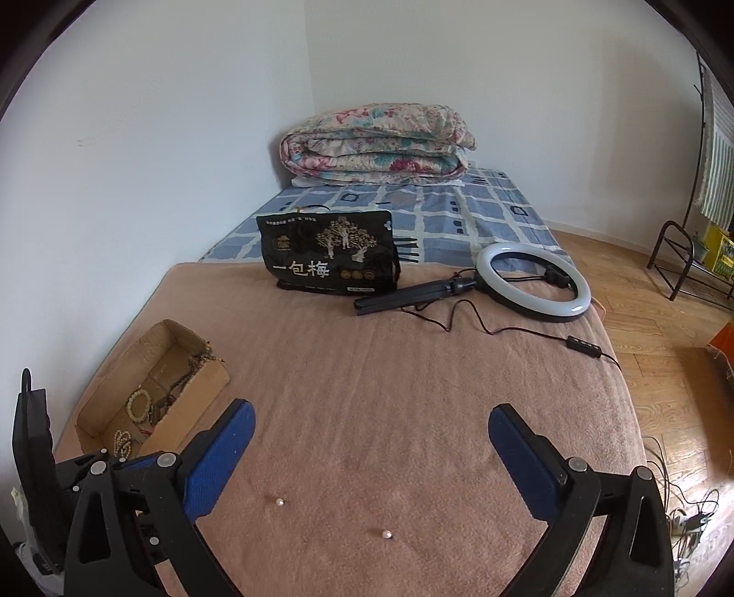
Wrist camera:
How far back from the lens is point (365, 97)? 113.9 cm.
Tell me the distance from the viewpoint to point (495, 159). 123.4 cm.
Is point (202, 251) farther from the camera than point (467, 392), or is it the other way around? Point (202, 251).
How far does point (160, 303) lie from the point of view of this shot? 52.7 cm.
